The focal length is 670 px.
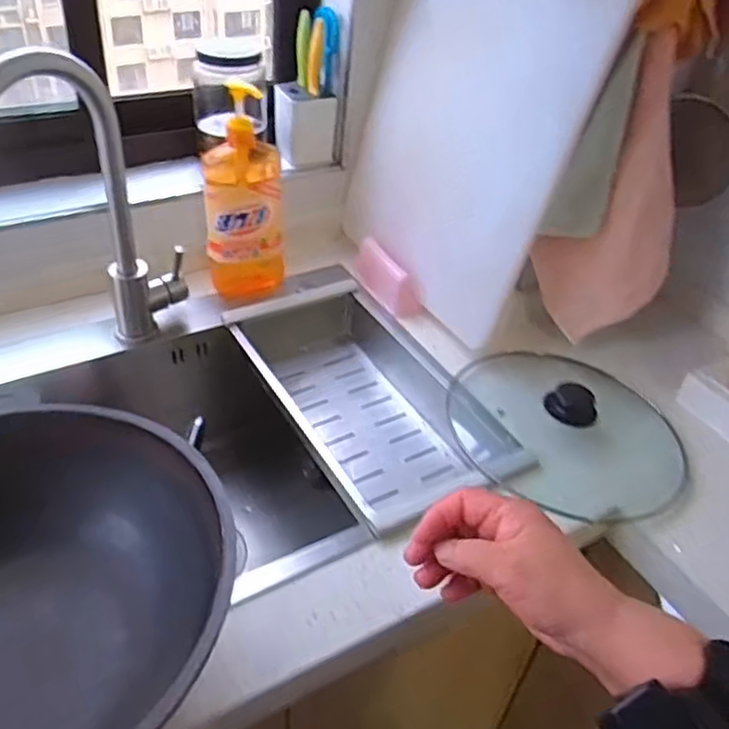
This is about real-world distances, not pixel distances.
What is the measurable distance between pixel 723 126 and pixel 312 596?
0.699 m

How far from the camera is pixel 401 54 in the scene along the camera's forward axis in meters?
0.864

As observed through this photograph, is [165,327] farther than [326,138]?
No

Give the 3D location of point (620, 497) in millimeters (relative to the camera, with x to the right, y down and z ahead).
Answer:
(261, 134, 713)

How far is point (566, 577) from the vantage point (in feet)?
1.267

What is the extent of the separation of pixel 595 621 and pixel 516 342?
22.76 inches

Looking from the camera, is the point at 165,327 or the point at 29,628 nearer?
the point at 29,628

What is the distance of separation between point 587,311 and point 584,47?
306 mm

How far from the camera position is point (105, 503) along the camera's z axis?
571 millimetres

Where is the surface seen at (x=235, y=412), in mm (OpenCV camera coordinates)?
(-183, 65, 940)

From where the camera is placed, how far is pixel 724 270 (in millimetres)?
861

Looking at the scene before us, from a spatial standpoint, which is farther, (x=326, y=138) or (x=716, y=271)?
(x=326, y=138)

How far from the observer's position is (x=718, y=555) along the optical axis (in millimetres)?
679

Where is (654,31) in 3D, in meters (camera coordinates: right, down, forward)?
(0.303, -0.350, 0.693)

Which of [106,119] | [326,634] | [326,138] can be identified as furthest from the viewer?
[326,138]

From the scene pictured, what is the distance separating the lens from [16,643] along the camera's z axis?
1.634ft

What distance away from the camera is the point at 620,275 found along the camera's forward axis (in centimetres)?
79.4

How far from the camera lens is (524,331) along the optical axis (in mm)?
912

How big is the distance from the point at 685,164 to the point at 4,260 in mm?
868

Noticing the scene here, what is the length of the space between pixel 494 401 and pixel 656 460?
180 millimetres

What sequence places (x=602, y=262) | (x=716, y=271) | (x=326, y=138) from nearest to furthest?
(x=602, y=262), (x=716, y=271), (x=326, y=138)

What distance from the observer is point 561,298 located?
85.1 cm

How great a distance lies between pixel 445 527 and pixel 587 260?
47.3 cm
